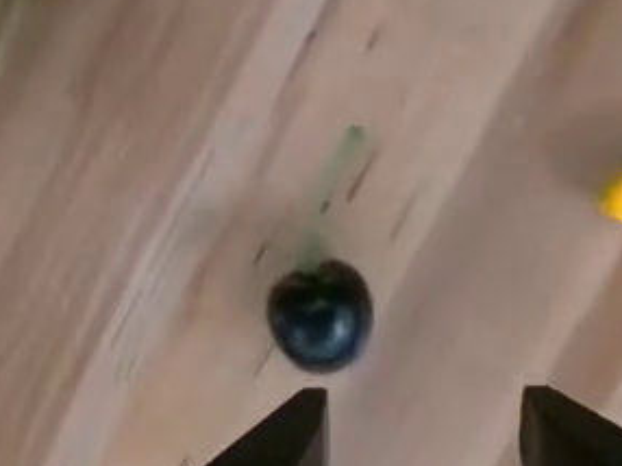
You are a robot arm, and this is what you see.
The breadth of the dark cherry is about 0.9 in.
